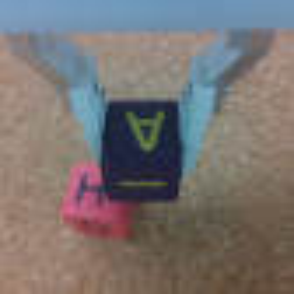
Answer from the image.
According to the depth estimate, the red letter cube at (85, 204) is 22 cm from the camera.
